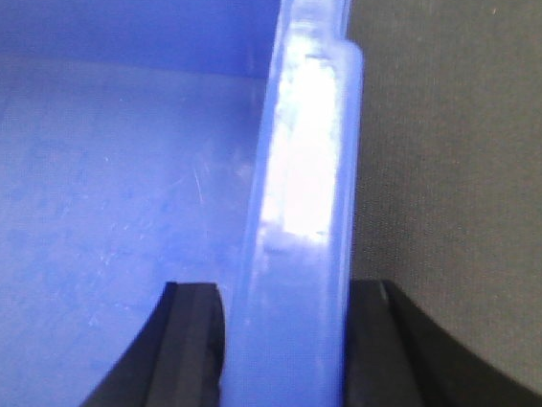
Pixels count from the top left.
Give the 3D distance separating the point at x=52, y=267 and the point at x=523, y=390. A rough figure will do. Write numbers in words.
Twenty-six centimetres.

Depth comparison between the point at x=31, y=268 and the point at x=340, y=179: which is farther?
The point at x=31, y=268.

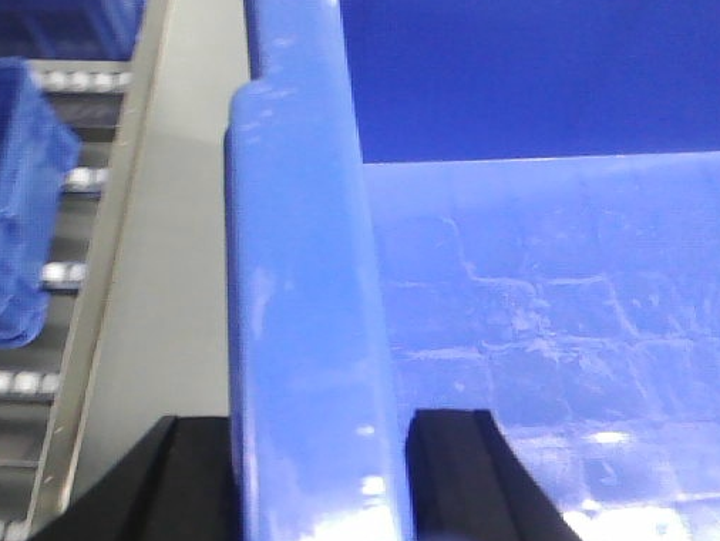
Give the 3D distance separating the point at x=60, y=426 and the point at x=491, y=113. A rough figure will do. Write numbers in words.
Fifty-nine centimetres.

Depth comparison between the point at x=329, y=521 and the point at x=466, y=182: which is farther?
The point at x=466, y=182.

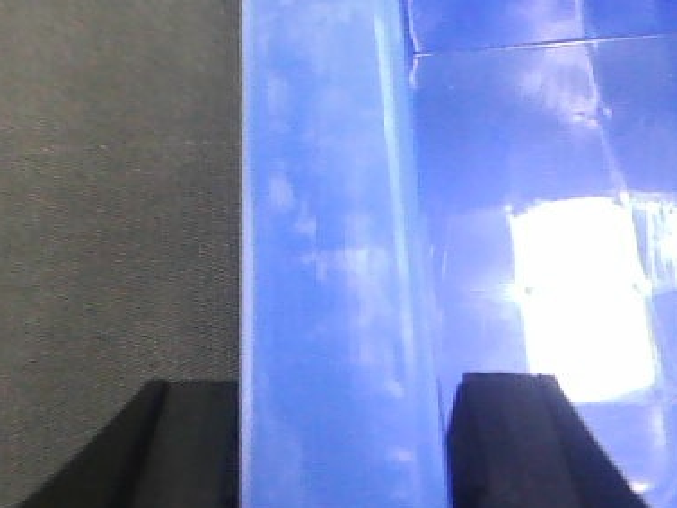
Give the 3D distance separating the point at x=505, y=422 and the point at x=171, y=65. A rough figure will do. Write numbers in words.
Thirty-two centimetres.

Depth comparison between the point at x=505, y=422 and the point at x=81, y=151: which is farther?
The point at x=81, y=151.

